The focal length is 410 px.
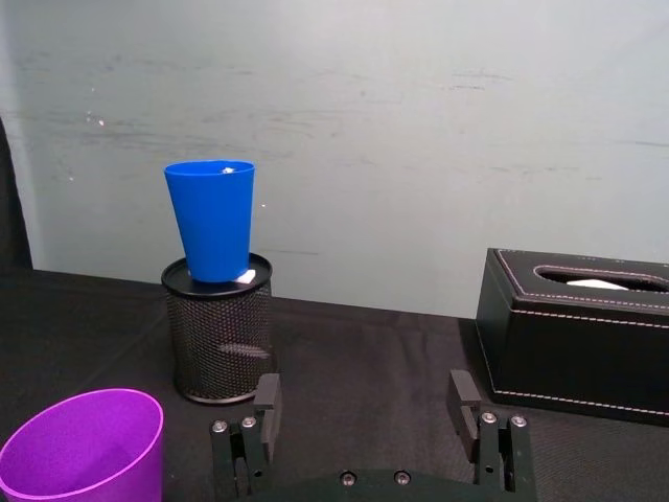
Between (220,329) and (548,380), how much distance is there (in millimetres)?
255

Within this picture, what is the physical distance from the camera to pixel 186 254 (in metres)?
0.301

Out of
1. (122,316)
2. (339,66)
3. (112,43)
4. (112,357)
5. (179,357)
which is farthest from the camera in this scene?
(112,43)

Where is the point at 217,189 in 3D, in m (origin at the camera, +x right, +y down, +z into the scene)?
(-0.075, -0.040, 0.268)

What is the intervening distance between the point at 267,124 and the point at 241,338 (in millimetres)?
534

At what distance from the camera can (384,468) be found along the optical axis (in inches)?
10.63

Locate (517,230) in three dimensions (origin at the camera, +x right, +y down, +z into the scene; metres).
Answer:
(0.332, -0.038, 0.739)

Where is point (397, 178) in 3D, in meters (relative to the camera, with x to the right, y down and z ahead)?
(0.115, -0.132, 0.742)

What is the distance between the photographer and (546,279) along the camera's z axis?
342 mm

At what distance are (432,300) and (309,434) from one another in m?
0.557

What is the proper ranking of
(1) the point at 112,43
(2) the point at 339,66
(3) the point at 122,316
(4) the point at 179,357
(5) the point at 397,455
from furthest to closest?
(1) the point at 112,43 > (2) the point at 339,66 > (3) the point at 122,316 > (4) the point at 179,357 > (5) the point at 397,455

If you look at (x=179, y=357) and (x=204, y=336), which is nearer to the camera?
(x=204, y=336)

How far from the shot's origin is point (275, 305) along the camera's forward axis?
0.484 m

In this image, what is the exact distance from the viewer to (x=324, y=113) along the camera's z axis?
2.378ft

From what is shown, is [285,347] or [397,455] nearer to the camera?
[397,455]

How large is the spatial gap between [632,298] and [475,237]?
1.477ft

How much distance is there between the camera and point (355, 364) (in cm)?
38.0

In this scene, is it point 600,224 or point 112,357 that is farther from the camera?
point 600,224

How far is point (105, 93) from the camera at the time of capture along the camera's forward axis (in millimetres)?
776

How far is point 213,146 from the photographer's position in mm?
776

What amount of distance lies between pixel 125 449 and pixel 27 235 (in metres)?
0.884

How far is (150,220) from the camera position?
33.35 inches

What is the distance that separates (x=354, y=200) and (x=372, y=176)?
55mm
